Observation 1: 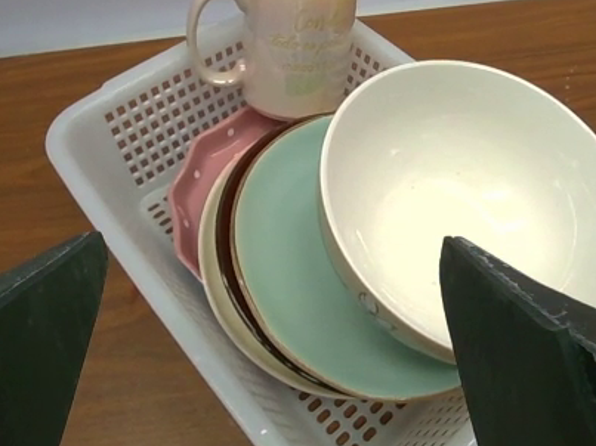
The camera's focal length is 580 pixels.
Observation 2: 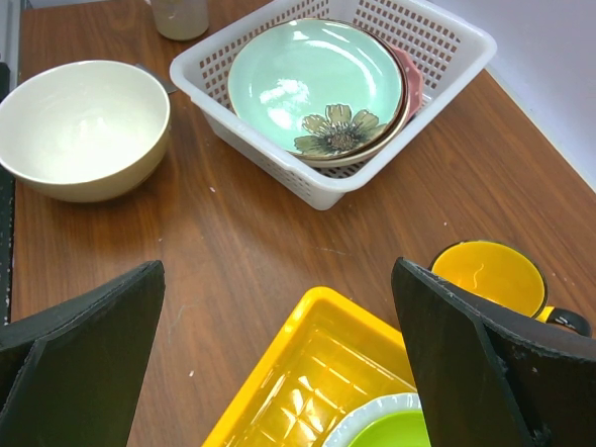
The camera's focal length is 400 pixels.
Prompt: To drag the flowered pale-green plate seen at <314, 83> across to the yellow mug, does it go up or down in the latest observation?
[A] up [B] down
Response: B

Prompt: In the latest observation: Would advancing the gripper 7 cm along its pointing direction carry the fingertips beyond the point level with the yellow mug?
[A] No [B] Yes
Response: A

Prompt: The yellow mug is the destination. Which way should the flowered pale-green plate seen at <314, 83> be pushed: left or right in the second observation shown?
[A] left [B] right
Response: B

